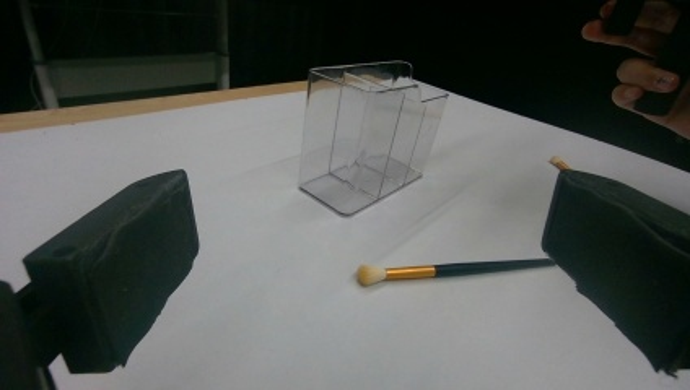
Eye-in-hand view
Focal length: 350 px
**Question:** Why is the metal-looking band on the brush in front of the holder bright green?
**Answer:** The band on that brush is gold, not green.

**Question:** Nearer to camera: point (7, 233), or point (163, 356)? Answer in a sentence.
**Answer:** The closer one is point (163, 356).

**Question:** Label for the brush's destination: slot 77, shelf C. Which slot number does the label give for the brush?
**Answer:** The label gives slot 77 for the brush.

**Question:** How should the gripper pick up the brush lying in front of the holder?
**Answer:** Grip the handle gently, avoiding the bristles.

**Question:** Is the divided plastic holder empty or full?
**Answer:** Empty

